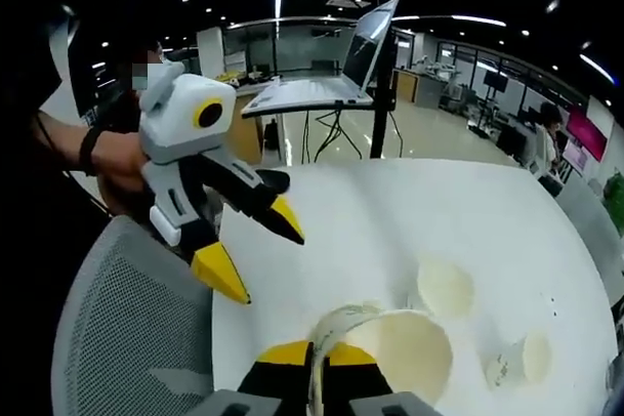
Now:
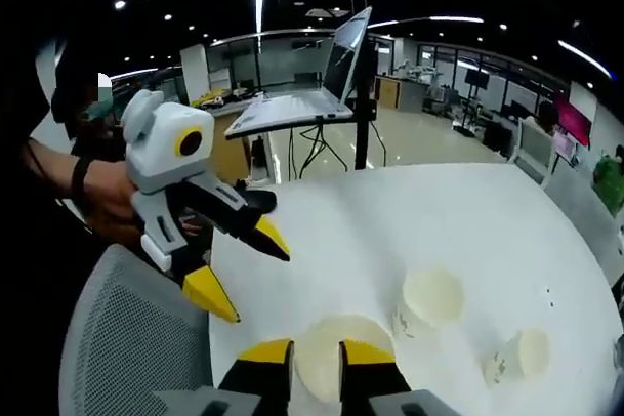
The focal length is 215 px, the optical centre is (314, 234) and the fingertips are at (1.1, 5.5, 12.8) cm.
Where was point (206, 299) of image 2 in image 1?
[216, 277]
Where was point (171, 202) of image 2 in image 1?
[184, 175]
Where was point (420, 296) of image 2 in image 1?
[432, 290]
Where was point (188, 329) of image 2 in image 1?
[190, 306]
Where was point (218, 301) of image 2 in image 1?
[229, 280]
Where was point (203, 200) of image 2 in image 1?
[218, 175]
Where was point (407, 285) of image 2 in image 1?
[420, 277]
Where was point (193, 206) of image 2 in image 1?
[206, 181]
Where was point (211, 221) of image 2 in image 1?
[224, 198]
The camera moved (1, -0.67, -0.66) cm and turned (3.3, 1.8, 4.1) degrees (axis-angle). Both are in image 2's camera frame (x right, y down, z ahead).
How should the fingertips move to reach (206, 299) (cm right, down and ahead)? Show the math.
In image 1: (216, 277)
Lens distortion: too large to triangulate
Depth ≈ 13.5 cm
Right of the camera ≈ -7.8 cm
Down from the camera ≈ 4.7 cm
From the fingertips = (right, down, depth) - fingertips = (-7.8, 4.7, 13.5) - (1.1, 5.5, 12.8) = (-8.9, -0.8, 0.7) cm
Between the fingers? no
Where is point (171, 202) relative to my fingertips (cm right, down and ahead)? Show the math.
In image 1: (184, 175)
Lens distortion: too large to triangulate
Depth ≈ 15.9 cm
Right of the camera ≈ -12.7 cm
Down from the camera ≈ -2.9 cm
From the fingertips = (right, down, depth) - fingertips = (-12.7, -2.9, 15.9) - (1.1, 5.5, 12.8) = (-13.8, -8.4, 3.1) cm
Between the fingers? no
